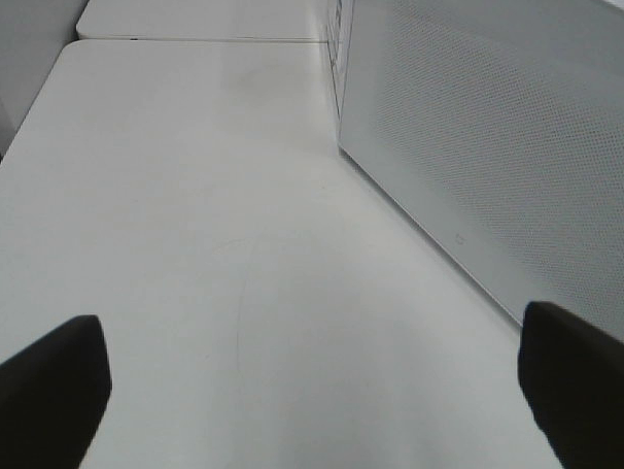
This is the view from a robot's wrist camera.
distance camera to the spot at pixel <296, 188> (m) ... 0.515
the spot at pixel <338, 397> to the spot at pixel <562, 108> depth separation (m) ... 0.081
viewer distance to the spot at pixel <278, 163> (m) ... 0.537
estimated 3D distance, the spot at pixel <338, 397> to the spot at pixel <562, 108> (m) ... 0.244
the spot at pixel <504, 359> distance to camera (m) ... 0.404
which nearer the spot at pixel <267, 400> or the spot at pixel <616, 317> ... spot at pixel <616, 317>
estimated 3D distance, the spot at pixel <504, 359> to the spot at pixel <278, 163> (m) ... 0.285
true distance the spot at pixel <616, 317> to the spot at pixel <267, 400> (m) ... 0.237
